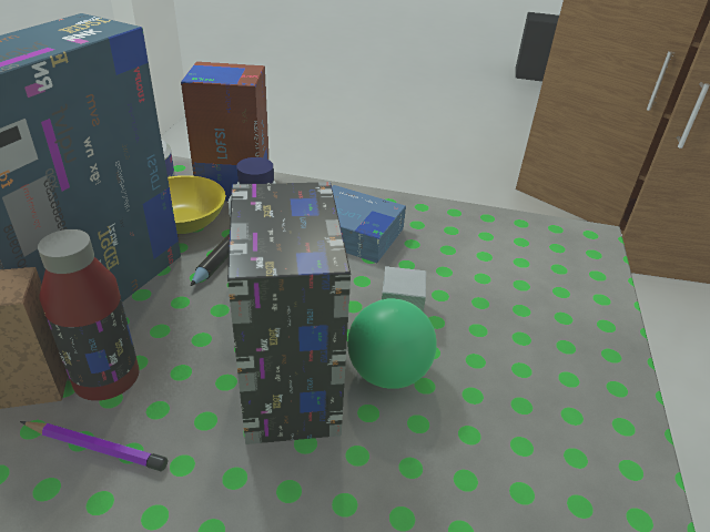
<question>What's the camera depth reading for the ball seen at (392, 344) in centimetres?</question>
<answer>40.1</answer>
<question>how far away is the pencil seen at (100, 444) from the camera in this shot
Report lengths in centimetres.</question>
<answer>38.2</answer>
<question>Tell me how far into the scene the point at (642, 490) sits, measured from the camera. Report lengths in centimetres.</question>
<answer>38.5</answer>
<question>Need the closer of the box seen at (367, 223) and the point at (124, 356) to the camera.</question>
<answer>point at (124, 356)</answer>
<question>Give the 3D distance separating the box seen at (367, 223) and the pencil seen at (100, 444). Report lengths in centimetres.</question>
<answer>30.4</answer>
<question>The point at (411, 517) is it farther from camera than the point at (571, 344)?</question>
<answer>No.</answer>
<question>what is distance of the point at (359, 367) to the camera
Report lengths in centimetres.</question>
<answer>41.7</answer>
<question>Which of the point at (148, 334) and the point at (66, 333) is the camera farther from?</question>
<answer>point at (148, 334)</answer>
